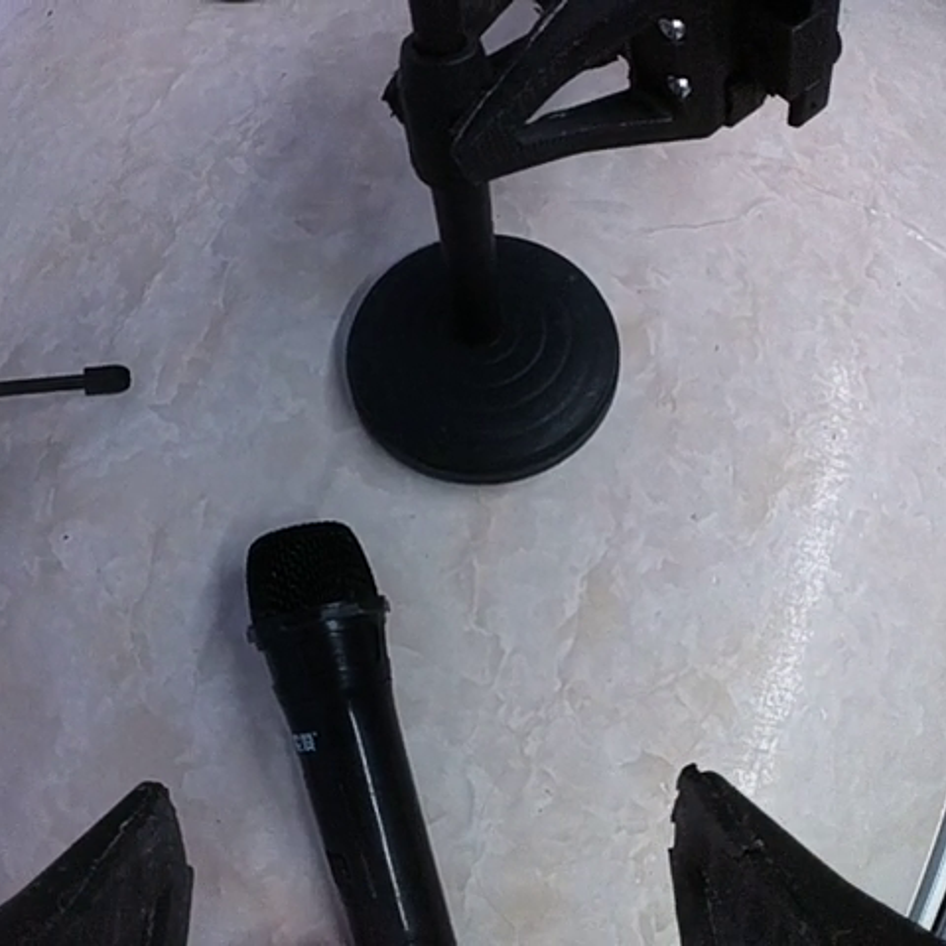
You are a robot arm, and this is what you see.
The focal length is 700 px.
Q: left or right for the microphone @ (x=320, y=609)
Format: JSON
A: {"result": "left"}
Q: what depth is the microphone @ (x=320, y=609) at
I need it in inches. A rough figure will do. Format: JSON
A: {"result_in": 9}
